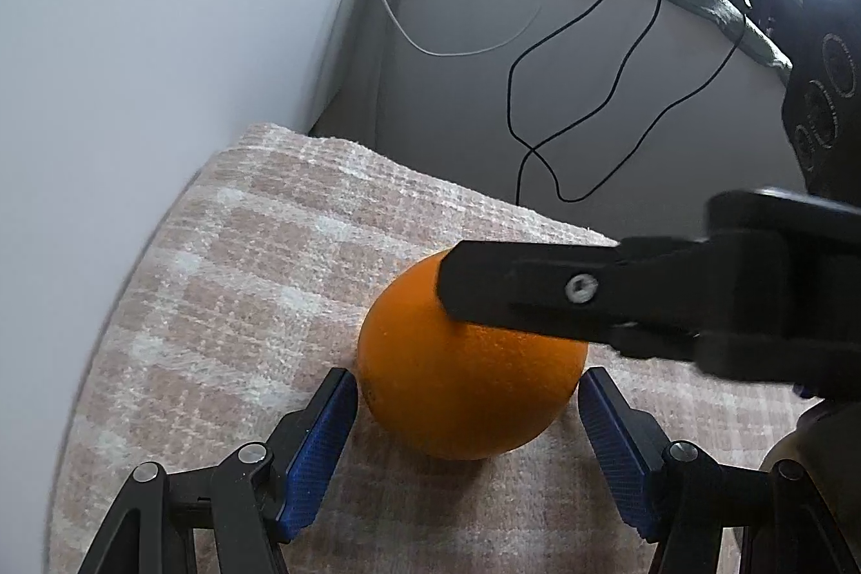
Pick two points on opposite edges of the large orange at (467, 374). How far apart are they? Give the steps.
True span ≈ 5.8 cm
Edges: (369, 311), (547, 426)
Span in the image = √((547 - 369)² + (426 - 311)²) = 212 px
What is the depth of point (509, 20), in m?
0.359
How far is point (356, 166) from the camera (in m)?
0.190
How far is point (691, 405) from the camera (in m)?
0.189
